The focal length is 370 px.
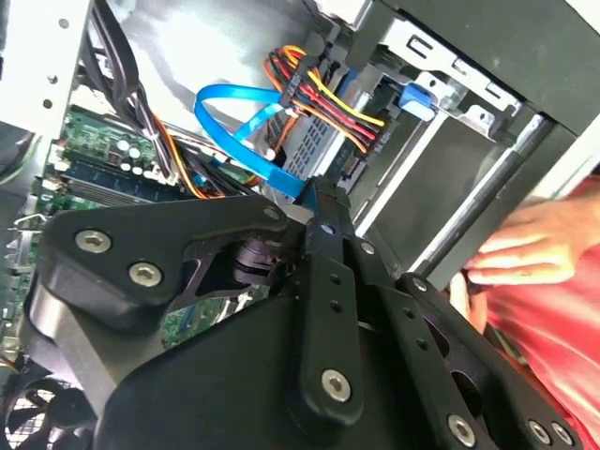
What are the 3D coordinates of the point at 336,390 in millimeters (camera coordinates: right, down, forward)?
(6, 28, 62)

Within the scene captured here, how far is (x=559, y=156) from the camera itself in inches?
7.48

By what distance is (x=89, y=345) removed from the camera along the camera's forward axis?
6.3 centimetres

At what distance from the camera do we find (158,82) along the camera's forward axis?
0.957 ft

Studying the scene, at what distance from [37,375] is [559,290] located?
2.141 feet

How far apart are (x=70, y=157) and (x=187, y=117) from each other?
0.319 feet

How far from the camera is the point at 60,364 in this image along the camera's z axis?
0.240ft

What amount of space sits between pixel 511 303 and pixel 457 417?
2.102 feet

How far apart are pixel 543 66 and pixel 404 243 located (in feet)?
0.414

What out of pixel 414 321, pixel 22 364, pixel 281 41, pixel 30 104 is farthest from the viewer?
pixel 22 364

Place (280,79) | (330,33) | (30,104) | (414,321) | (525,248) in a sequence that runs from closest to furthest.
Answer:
1. (414,321)
2. (30,104)
3. (280,79)
4. (330,33)
5. (525,248)

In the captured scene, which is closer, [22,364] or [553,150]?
[553,150]

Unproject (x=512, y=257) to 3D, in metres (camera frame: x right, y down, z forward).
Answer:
(0.235, 0.037, 0.405)

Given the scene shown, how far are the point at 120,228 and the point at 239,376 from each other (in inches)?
1.56

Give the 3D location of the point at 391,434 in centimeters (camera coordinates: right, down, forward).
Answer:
(1.7, 3.8, 6.6)

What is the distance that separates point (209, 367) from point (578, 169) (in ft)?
1.713

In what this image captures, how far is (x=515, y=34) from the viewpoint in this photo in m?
0.151

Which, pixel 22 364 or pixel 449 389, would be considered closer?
pixel 449 389

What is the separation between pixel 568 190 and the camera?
45.8 centimetres

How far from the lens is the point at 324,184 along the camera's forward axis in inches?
6.12

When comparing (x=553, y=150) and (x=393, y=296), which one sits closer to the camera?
(x=393, y=296)

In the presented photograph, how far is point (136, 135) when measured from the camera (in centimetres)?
29.0

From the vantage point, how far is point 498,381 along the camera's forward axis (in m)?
0.089
